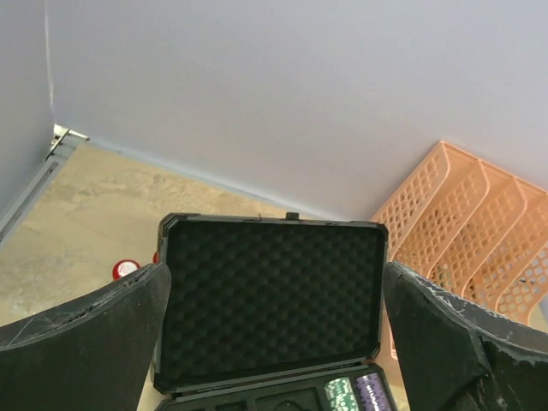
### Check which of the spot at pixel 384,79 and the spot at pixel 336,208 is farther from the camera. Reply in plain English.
The spot at pixel 336,208 is further away.

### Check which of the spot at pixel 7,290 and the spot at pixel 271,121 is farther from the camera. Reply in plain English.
The spot at pixel 271,121 is further away.

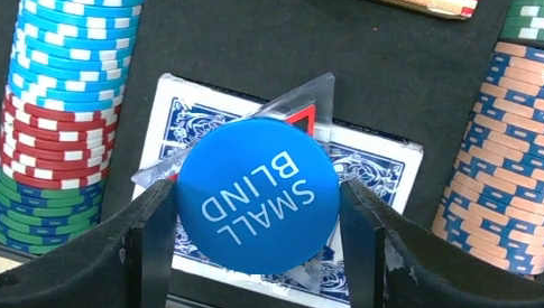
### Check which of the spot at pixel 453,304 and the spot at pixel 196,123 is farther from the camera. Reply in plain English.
The spot at pixel 196,123 is further away.

